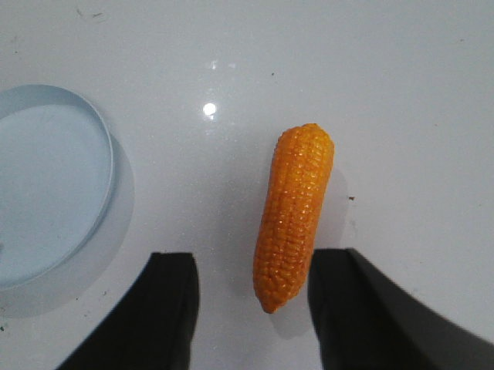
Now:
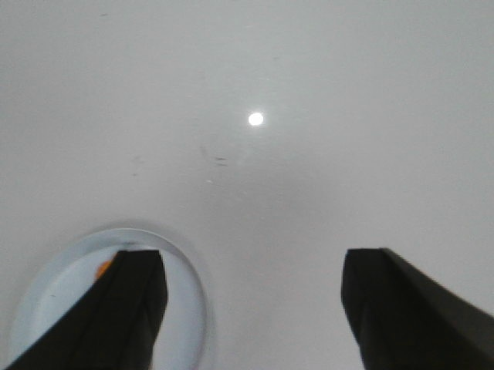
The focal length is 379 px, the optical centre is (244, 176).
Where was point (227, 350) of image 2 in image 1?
[124, 172]
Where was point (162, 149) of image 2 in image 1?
[31, 27]
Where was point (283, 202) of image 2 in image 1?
[155, 35]
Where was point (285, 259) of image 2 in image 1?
[165, 81]
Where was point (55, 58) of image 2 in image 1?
out of view
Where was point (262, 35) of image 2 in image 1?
out of view
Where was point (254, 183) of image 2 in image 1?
[125, 29]
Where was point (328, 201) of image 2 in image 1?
[197, 22]
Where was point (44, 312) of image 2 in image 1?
out of view
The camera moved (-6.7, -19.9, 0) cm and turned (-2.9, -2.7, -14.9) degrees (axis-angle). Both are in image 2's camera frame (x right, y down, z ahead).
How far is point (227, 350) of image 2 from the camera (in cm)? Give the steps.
In image 1: (124, 172)
Lens distortion: small
Without the rotation = (124, 172) rotated by (2.9, 2.7, 14.9) degrees = (150, 125)
Shift in y = 125 - 350 = -225 px
Pixels from centre = 125 - 176 = -51 px
Depth = (focal length * move down - pixels from centre * move ahead) / shift = (379 * (-19.9) - (-51) * 0) / (-225) = (-7542.1 - 0) / (-225) = -7542.1 / (-225) = 33.5 cm
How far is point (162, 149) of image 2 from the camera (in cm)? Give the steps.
In image 1: (31, 27)
Lens distortion: small
Without the rotation = (31, 27) rotated by (2.9, 2.7, 14.9) degrees = (96, -40)
Shift in y = -40 - 149 = -189 px
Pixels from centre = -40 - 176 = -216 px
Depth = (focal length * move down - pixels from centre * move ahead) / shift = (379 * (-19.9) - (-216) * 0) / (-189) = (-7542.1 - 0) / (-189) = -7542.1 / (-189) = 39.9 cm
